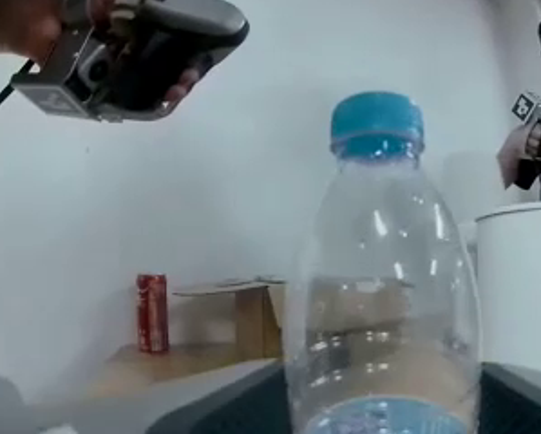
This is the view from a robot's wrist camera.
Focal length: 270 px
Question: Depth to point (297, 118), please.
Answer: 69.2 centimeters

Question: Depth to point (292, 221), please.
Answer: 65.0 centimeters

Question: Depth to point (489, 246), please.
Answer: 20.8 centimeters

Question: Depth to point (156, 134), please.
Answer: 62.0 centimeters

